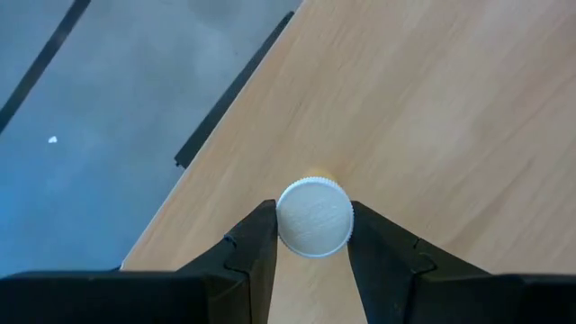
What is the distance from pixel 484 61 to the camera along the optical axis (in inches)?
5.92

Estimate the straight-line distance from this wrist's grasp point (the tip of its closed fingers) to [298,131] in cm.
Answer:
6.4

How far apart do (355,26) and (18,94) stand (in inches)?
71.54

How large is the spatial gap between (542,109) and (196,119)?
3.919 feet

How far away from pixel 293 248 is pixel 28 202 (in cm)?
171.7

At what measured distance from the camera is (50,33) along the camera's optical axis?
137.5 centimetres

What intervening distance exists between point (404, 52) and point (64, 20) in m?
1.763

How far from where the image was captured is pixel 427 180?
0.151m

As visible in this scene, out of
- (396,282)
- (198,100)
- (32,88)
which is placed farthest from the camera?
(32,88)

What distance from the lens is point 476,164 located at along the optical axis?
0.486ft

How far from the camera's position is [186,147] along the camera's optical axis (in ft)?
3.990

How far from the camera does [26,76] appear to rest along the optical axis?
54.09 inches

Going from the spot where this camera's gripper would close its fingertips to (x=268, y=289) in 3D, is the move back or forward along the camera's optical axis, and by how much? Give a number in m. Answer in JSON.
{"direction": "back", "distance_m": 0.029}

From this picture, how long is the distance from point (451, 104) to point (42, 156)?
5.548ft

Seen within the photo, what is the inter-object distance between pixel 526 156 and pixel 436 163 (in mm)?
43

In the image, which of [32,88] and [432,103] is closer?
[432,103]

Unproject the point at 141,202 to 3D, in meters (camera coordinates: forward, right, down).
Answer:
(1.227, -0.627, 0.159)

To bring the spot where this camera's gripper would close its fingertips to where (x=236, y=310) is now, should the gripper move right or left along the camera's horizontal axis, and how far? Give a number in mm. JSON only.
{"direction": "left", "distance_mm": 19}

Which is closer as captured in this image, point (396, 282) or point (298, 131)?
point (396, 282)

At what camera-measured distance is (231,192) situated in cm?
16.6

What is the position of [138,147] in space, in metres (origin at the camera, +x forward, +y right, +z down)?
(1.243, -0.651, -0.075)

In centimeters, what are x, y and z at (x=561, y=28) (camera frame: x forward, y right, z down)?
(14.6, 13.7, -6.9)

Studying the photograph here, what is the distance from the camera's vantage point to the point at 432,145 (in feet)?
0.498

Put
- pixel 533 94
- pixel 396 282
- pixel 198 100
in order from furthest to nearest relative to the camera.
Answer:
1. pixel 198 100
2. pixel 533 94
3. pixel 396 282

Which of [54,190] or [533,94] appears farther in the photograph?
[54,190]

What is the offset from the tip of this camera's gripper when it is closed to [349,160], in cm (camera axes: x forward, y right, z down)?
(4.8, 2.2, -2.1)

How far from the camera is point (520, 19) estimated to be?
14.9cm
